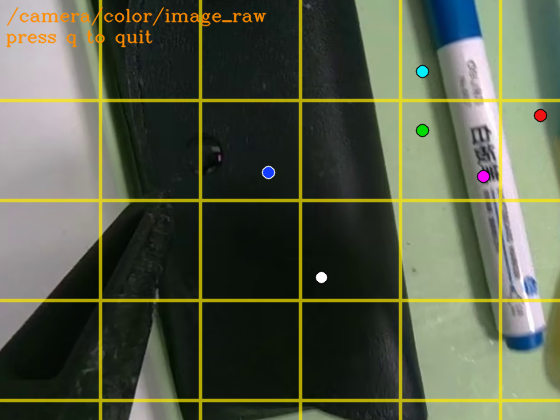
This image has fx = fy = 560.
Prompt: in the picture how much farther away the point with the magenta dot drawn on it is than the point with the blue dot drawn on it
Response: 0.037 metres

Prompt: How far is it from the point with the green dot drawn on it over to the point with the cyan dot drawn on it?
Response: 0.021 metres

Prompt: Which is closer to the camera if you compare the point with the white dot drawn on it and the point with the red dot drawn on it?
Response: the point with the white dot drawn on it

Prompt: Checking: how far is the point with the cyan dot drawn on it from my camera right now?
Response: 0.191 metres

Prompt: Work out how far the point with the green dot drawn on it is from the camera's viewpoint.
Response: 0.191 metres

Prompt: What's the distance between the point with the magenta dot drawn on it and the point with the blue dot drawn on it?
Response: 0.082 metres

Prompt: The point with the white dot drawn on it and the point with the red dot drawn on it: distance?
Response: 0.111 metres

